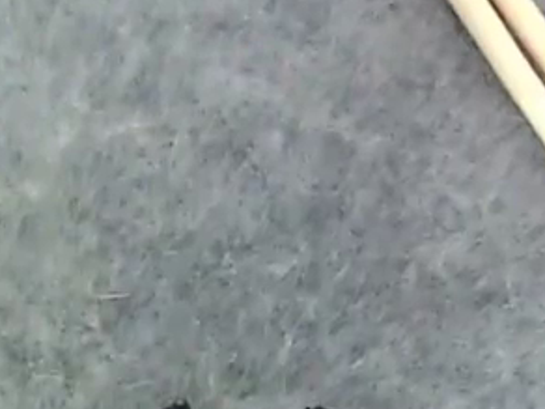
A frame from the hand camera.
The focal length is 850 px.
For this image, determine the depth of the surface at (277, 183). Roughly is fine. Write numbers in words. Answer: Fifteen centimetres.
Can you tell how far the surface at (366, 142) is from the camera? Roughly is fine. Write numbers in words. Answer: Sixteen centimetres.
Estimate the true distance between the surface at (165, 157) and the surface at (221, 60). Roughly is fine. Write numbers in words. Answer: Two centimetres.
How far off is the surface at (531, 247) from whoever took this picture? Roughly is fine. Write numbers in words. Answer: Sixteen centimetres.
Depth estimate for the surface at (221, 60), please. Roughly is fine. Write numbers in words. Answer: Fifteen centimetres.
Give me the range from the camera to the surface at (165, 157). Roughly is fine. Write numbers in words. Answer: Fifteen centimetres.
Compute the norm of the vector from the surface at (23, 327) to the surface at (531, 247). Roughly is fine. Write numbers in words. Answer: Nine centimetres.
